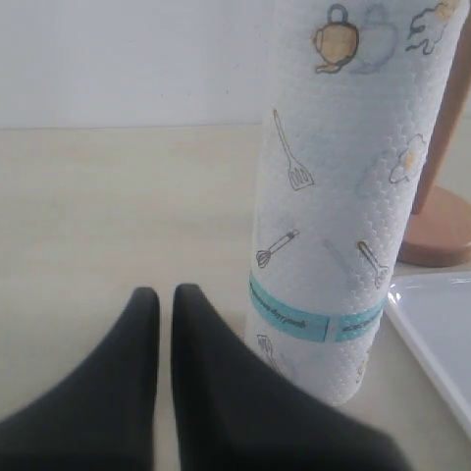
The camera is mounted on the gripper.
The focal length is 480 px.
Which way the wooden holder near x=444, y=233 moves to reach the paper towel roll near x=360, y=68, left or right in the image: left.
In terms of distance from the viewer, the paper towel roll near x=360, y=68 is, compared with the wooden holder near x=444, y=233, closer.
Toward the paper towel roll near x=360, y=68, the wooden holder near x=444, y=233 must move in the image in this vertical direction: up.
